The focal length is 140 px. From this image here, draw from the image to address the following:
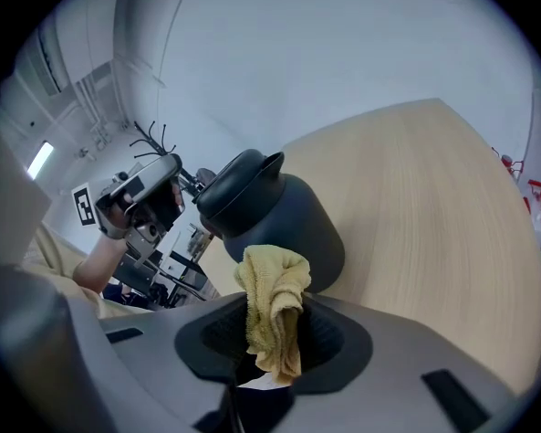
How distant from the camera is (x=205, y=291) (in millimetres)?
2000

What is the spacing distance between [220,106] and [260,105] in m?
0.48

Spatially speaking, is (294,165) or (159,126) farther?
(159,126)

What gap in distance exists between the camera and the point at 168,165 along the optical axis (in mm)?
148

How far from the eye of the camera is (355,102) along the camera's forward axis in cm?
60.4

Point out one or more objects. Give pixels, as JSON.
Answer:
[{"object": "bunched cloth", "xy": [274, 299]}]

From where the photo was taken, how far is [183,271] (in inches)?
120.14

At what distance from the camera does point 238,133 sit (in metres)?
1.29

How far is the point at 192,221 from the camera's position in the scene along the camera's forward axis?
10.678 feet

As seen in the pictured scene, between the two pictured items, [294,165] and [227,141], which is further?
[227,141]

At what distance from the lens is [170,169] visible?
0.15 meters

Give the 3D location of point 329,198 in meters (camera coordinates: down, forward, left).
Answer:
(-0.048, 0.347, -0.156)

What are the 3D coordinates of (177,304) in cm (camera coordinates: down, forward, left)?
(185.7, 231.3, 199.8)

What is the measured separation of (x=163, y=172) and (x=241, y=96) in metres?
1.25

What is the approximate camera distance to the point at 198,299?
6.543 ft

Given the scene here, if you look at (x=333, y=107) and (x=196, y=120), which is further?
(x=196, y=120)

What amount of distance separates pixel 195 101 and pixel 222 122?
1.404 feet

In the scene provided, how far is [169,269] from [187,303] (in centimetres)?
125.6
